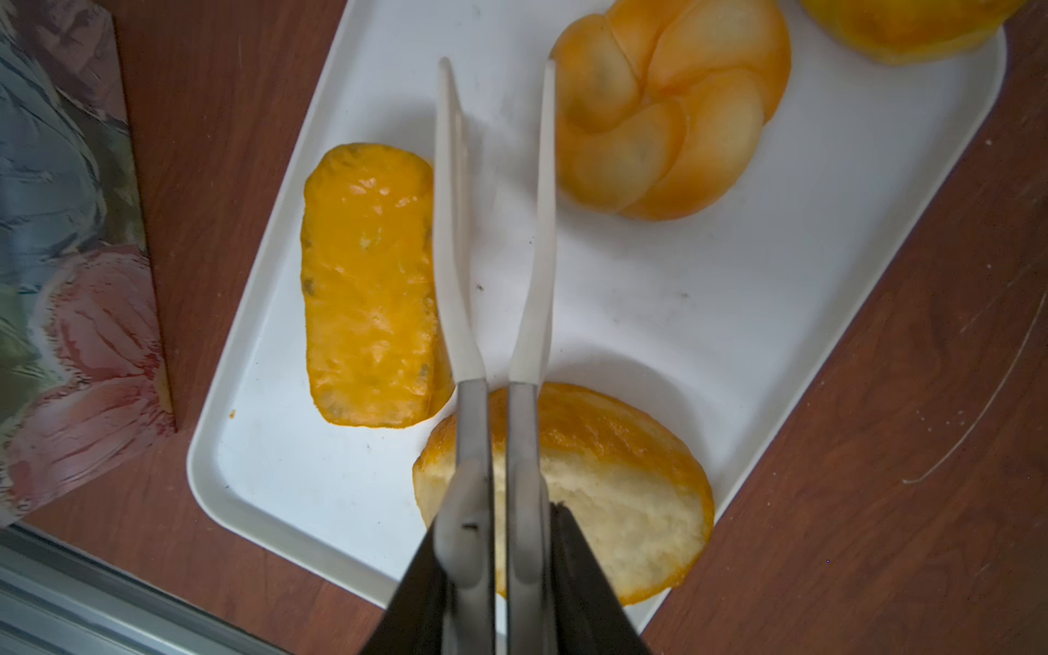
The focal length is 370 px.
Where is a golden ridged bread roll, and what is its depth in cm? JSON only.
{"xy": [671, 71], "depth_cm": 13.5}
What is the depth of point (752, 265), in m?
0.180
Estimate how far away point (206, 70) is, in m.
0.177
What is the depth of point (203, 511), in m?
0.221
